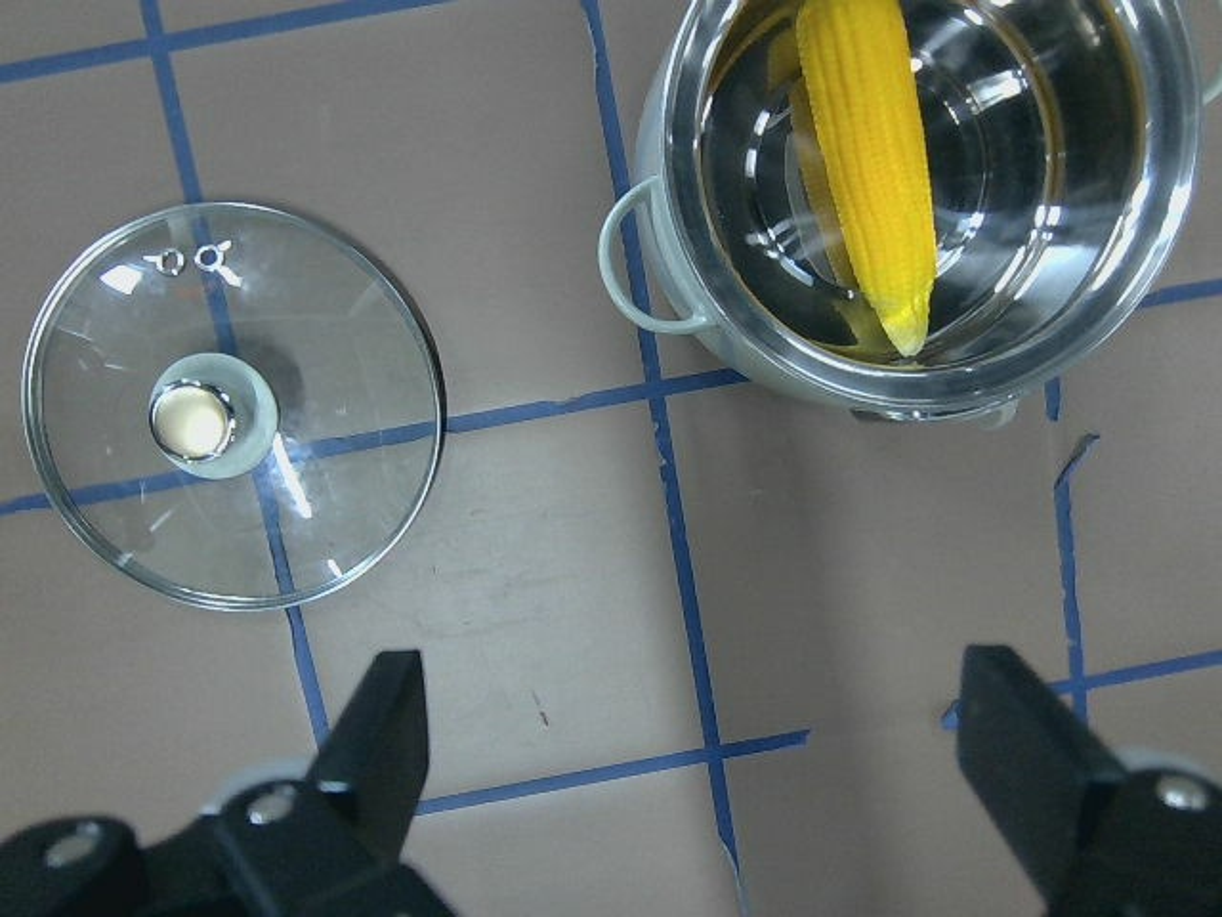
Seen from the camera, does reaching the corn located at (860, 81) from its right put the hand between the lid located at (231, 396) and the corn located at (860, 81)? No.
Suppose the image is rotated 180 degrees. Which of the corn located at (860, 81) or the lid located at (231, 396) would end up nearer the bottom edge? The corn.
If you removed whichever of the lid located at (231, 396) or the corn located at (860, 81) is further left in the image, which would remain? The corn.
